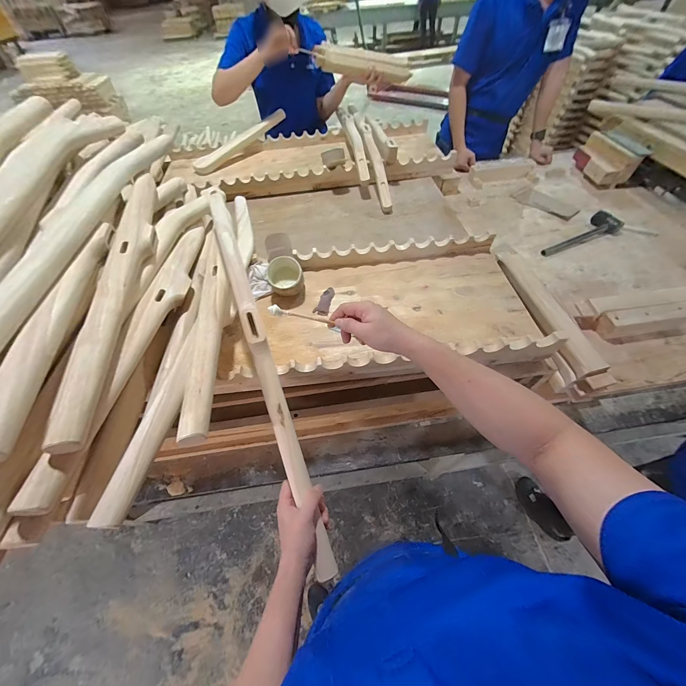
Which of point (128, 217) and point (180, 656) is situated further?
point (180, 656)

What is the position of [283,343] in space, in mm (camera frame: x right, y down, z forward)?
(-127, 2, 617)

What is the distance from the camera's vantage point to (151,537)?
4.038 ft

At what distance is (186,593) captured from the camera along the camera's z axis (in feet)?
3.629

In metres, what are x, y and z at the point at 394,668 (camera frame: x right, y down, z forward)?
(0.035, 0.219, 0.194)

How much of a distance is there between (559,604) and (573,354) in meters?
0.502

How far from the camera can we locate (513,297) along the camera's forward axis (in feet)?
2.172

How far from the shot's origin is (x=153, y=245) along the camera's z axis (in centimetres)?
55.8

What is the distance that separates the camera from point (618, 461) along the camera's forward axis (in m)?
0.288

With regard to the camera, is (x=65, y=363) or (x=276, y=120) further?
(x=276, y=120)

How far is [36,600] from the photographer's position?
1.097 meters

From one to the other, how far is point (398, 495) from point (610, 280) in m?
1.111

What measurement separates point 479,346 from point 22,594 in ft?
6.045

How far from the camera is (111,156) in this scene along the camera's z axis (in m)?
0.627

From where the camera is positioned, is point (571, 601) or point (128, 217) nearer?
point (571, 601)

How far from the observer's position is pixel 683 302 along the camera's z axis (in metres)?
0.755

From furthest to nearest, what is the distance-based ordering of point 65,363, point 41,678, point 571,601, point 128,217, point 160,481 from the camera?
point 41,678 > point 160,481 > point 128,217 > point 65,363 > point 571,601

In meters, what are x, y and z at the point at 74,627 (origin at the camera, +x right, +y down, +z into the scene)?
(-0.975, 1.030, 1.046)

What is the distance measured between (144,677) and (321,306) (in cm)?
139.4

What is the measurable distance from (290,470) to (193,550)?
113.0 cm

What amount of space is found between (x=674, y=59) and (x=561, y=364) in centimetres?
233.4

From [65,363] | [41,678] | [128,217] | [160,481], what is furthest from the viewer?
[41,678]

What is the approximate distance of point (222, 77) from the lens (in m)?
1.035
